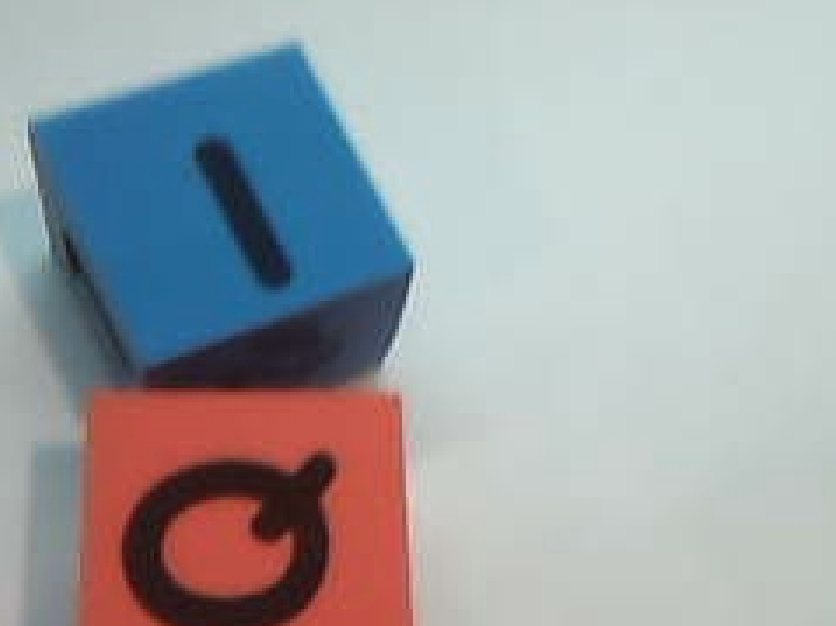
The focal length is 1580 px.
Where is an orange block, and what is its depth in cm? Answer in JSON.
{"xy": [243, 599], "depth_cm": 24.9}
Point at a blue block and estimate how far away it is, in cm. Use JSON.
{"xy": [222, 225], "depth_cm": 27.4}
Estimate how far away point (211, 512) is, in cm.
25.4
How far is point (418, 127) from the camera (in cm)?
35.0
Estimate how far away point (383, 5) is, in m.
0.360
